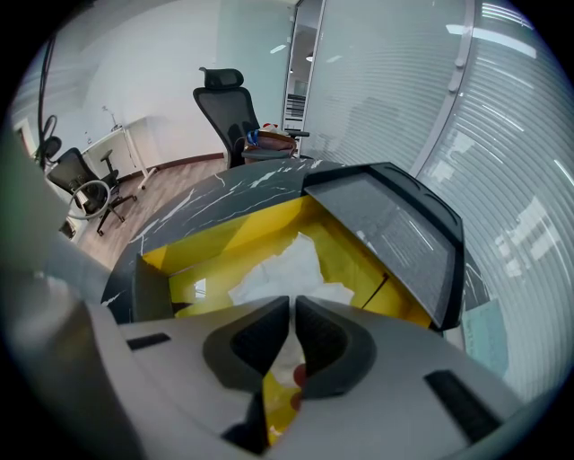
What's the camera's distance to the crumpled white paper at pixel 282,266? Roughly is fine.
Answer: approximately 129 mm
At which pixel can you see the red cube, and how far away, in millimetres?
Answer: no red cube visible
Estimate the distance between the camera and point 300,203. Roughly is fine.
Answer: approximately 157 mm
I'm trying to figure out how much farther back point 248,198 is than point 213,244. Any idea? Roughly is fine.
Answer: approximately 90 mm
